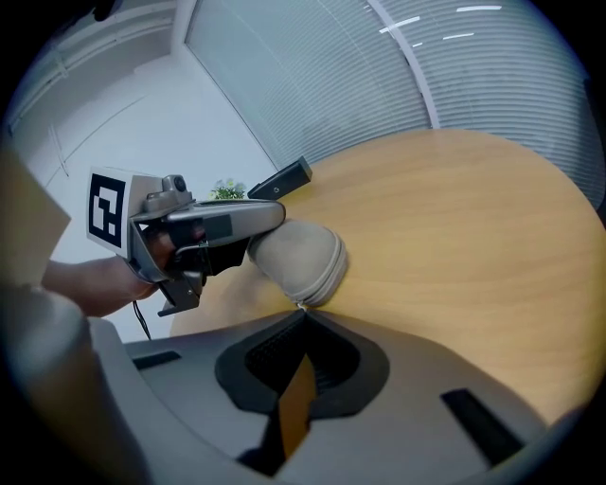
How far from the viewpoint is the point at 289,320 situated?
8.8 cm

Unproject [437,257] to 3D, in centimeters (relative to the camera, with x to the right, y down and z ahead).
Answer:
(10.8, 1.3, 9.2)

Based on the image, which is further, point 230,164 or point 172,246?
point 230,164

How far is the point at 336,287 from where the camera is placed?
129 mm

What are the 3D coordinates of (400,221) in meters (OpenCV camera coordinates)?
(0.105, -0.022, 0.141)

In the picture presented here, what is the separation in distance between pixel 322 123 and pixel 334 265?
2.777ft

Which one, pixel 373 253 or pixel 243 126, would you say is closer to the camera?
pixel 373 253

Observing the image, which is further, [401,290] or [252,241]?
[252,241]

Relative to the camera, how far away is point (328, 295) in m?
0.117

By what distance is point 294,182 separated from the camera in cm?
47.8

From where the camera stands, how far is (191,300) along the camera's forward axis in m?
0.120

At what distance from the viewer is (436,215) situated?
4.58 inches

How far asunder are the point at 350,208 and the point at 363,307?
0.151 metres

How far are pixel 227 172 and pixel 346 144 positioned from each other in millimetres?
933

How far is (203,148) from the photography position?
2.881 feet

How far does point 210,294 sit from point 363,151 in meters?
0.622

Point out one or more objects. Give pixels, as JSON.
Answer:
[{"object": "counter", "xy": [473, 218]}]

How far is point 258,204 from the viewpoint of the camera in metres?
0.125
